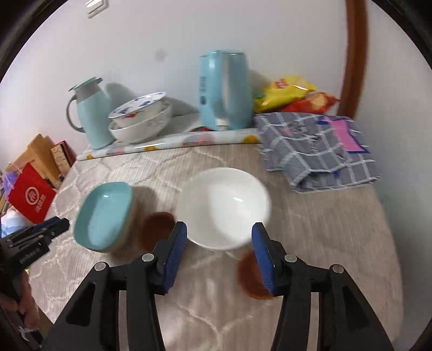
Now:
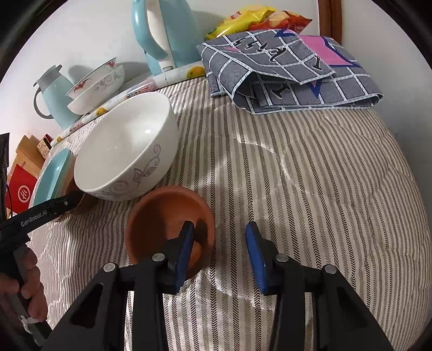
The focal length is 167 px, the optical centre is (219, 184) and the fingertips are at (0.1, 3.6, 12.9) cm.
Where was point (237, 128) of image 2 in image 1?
[287, 202]
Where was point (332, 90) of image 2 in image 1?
[347, 173]
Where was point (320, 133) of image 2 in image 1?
[336, 207]
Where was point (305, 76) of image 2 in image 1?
[332, 164]
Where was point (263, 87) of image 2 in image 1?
[308, 176]
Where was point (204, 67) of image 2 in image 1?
[258, 138]
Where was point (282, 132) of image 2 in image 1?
[314, 207]
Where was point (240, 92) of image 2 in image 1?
[297, 181]
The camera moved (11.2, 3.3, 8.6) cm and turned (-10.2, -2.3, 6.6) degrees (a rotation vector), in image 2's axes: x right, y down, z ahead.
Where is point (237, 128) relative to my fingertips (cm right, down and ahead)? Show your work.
In image 1: (287, 202)
Lens distortion: too large to triangulate
Depth: about 18.0 cm
Right of the camera: about 2.0 cm
Down from the camera: about -6.3 cm
Offset = (right, down, depth) - fingertips = (2.0, -6.3, 18.0) - (0.1, 3.6, 12.9) = (1.9, -9.9, 5.1) cm
Is that point where the fingertips would close? no
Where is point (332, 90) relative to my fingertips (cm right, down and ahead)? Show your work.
In image 1: (347, 173)
Lens distortion: too large to triangulate
Depth: about 16.6 cm
Right of the camera: about 15.8 cm
Down from the camera: about -13.2 cm
Offset = (right, down, depth) - fingertips = (15.8, -13.2, 16.6) - (0.1, 3.6, 12.9) = (15.7, -16.8, 3.7) cm
Is that point where the fingertips would close? no
